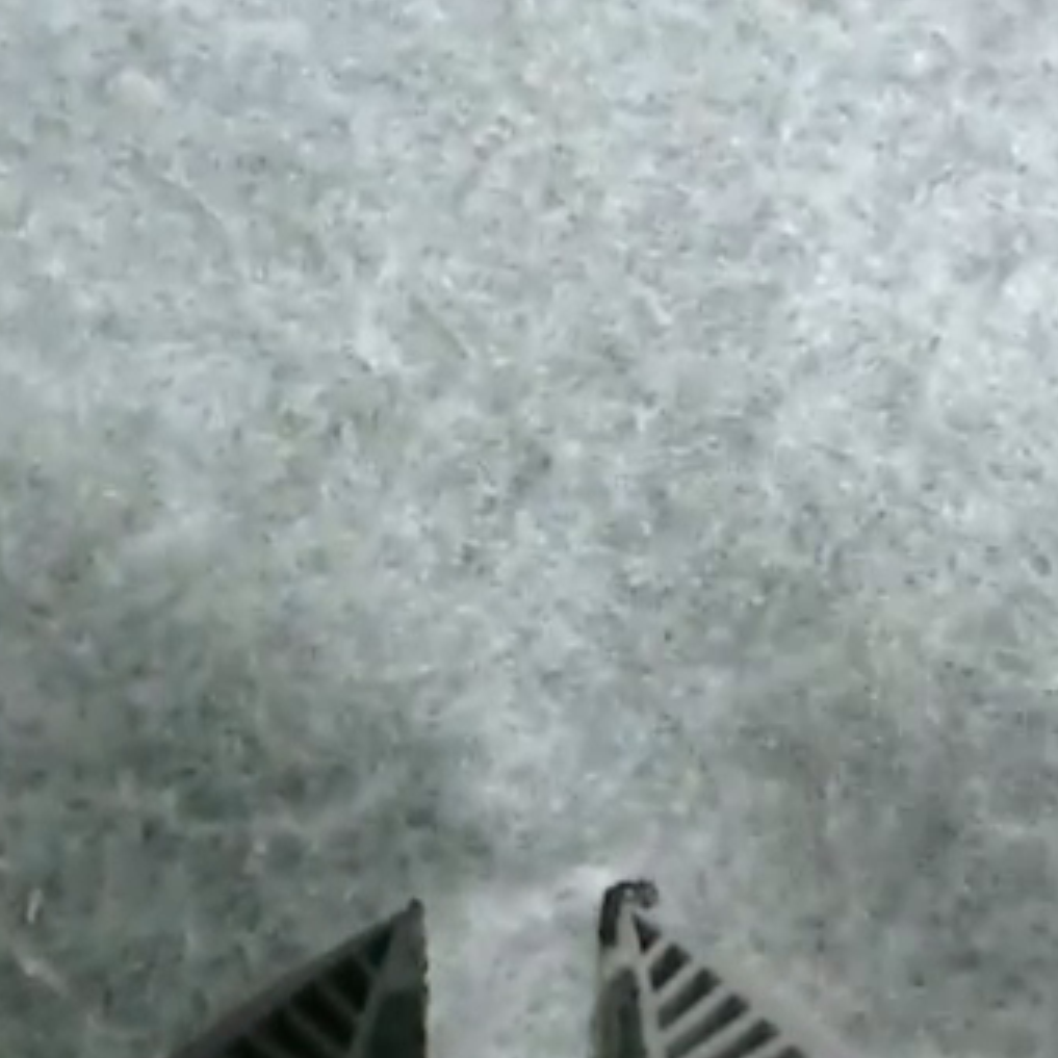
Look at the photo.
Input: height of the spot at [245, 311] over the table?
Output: about 0.0 in
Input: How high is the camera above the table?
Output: about 5.8 in
